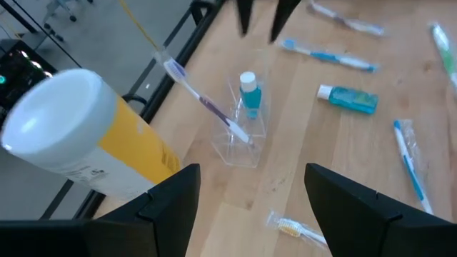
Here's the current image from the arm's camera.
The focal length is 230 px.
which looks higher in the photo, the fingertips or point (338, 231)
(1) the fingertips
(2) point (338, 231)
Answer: 1
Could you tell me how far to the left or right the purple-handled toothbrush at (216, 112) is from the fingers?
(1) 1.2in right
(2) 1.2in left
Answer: 2
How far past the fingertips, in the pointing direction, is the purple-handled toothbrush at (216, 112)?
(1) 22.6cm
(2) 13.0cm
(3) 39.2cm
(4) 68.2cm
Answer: 1
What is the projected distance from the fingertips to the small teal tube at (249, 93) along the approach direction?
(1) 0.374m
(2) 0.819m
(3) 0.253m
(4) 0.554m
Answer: 3
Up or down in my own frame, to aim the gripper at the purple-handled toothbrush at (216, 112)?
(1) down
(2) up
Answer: 1
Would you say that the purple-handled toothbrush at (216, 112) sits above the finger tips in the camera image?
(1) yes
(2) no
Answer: 1
